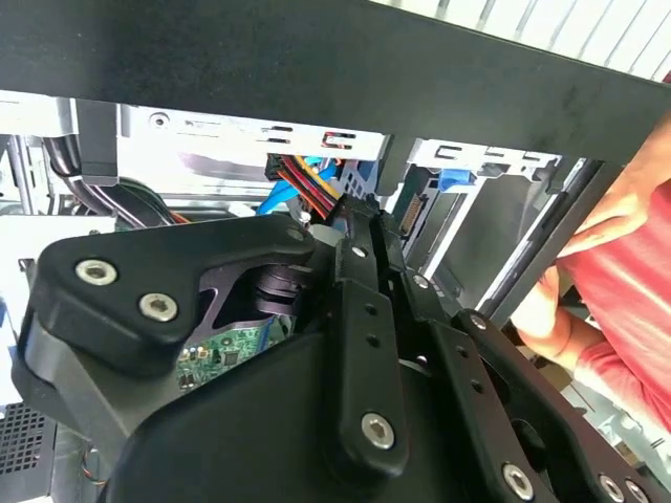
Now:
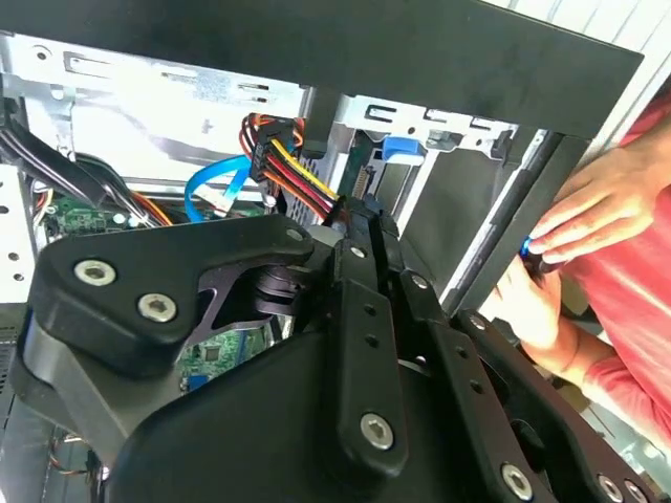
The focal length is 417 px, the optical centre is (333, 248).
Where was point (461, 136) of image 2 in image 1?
[510, 165]
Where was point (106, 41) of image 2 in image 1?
[221, 105]
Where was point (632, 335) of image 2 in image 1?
[620, 321]
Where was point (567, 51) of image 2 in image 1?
[617, 90]
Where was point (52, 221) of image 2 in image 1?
hidden
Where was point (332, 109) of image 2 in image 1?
[407, 151]
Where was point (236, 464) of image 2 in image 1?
on the gripper
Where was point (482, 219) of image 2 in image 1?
[521, 236]
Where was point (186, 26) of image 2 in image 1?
[294, 88]
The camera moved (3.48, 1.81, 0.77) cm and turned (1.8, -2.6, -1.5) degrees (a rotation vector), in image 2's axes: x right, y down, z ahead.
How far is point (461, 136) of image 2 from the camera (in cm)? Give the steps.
Match in image 1: (510, 165)
Lens distortion: small
With the camera's turn undone = (510, 165) rotated by (-1.8, 2.6, 1.5) degrees = (534, 182)
Disparity in x = 534 - 461 = 73 px
Pixels from centre = 534 - 333 = 201 px
Depth = (focal length · move right - pixels from centre · move ahead) / disparity = (417 · 3.48 - 201 · 0.77) / 73 = (1451.16 - 154.77) / 73 = 1296.39 / 73 = 17.8 cm
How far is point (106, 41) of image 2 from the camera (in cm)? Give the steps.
Match in image 1: (221, 105)
Lens distortion: small
With the camera's turn undone = (221, 105) rotated by (-1.8, 2.6, 1.5) degrees = (246, 118)
Disparity in x = 246 - 106 = 140 px
Pixels from centre = 246 - 333 = -87 px
Depth = (focal length · move right - pixels from centre · move ahead) / disparity = (417 · 3.48 - (-87) · 0.77) / 140 = (1451.16 - (-66.99)) / 140 = 1518.15 / 140 = 10.8 cm
